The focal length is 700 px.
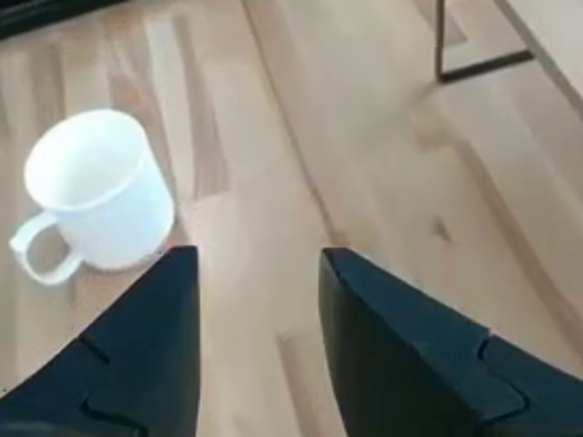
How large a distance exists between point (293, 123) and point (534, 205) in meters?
0.188

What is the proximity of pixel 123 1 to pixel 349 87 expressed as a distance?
272mm

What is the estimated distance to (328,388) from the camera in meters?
0.436

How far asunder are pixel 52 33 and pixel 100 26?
0.168 ft

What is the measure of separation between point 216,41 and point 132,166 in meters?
0.216

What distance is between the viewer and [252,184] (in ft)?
1.754

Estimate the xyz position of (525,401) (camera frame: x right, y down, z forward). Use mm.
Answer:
(21, 16, 68)

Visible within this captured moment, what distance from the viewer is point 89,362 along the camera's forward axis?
0.068 metres

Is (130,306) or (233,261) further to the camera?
(233,261)

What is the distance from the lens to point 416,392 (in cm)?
7.7

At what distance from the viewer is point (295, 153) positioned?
21.46 inches

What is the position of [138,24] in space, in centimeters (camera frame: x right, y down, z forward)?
(-15.0, -19.0, 66.4)

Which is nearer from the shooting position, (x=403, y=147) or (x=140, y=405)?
(x=140, y=405)

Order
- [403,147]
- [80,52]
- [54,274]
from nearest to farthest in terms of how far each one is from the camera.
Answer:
[54,274]
[403,147]
[80,52]

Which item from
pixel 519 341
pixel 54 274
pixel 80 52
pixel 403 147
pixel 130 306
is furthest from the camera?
pixel 80 52

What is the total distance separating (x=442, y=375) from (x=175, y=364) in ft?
0.086

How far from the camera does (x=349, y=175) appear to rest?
0.526m

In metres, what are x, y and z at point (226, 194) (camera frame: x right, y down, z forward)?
(-0.050, -0.019, 0.532)

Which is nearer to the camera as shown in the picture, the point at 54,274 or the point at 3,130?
the point at 54,274

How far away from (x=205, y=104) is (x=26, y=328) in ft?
0.765

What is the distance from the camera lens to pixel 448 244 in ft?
1.586

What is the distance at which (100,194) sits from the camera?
475 mm

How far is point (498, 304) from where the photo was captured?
454 millimetres
